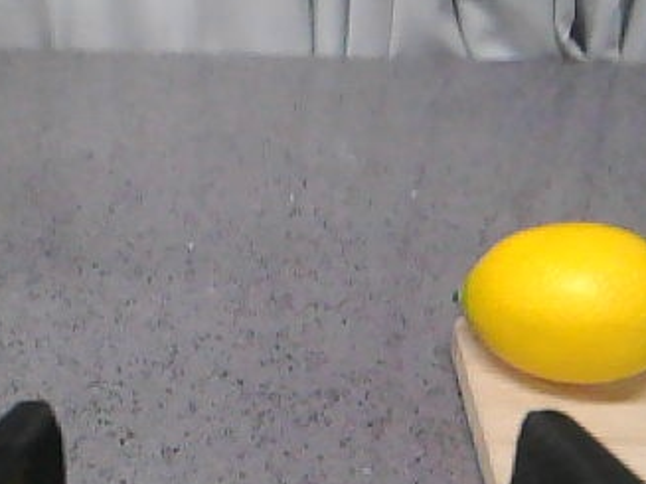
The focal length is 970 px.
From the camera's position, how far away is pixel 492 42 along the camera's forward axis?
741mm

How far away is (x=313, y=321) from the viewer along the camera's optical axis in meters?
0.476

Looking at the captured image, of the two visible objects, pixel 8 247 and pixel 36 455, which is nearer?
pixel 36 455

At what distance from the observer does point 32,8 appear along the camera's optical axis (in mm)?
705

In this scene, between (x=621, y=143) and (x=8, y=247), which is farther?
(x=621, y=143)

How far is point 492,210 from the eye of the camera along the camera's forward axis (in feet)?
1.857

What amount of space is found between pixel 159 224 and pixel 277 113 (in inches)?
5.92

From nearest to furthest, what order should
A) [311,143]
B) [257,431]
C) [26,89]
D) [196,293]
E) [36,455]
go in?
[36,455]
[257,431]
[196,293]
[311,143]
[26,89]

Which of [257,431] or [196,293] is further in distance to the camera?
[196,293]

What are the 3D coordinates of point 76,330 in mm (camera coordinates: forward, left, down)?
(462, 117, 42)

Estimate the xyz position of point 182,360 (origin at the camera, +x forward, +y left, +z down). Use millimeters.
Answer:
(448, 64, 54)

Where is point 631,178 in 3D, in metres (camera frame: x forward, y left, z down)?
(0.603, -0.188, -0.039)

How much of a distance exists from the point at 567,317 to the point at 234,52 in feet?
1.368

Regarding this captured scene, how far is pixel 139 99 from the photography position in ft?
2.159

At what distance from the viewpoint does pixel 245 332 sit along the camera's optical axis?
467 mm

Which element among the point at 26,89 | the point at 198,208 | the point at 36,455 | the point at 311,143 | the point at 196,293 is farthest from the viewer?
the point at 26,89

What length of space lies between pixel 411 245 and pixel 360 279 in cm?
4.3

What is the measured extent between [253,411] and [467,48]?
41.1 centimetres

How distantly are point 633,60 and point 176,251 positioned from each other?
41.2cm

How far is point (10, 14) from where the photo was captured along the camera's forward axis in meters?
0.705

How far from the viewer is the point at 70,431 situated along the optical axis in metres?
0.410

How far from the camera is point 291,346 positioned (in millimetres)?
461
